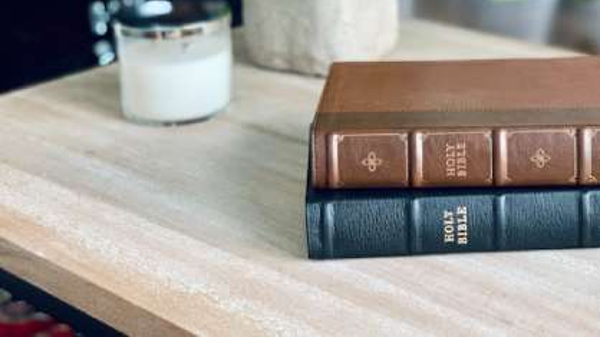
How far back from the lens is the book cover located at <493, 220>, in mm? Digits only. 1109
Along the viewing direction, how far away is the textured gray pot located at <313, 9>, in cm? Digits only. 140.3
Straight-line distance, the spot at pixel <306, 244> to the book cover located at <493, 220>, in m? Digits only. 0.122
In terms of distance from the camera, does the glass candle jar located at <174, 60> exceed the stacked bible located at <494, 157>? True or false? true
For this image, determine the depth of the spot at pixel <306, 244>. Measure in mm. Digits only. 1130
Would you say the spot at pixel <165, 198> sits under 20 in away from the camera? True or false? false
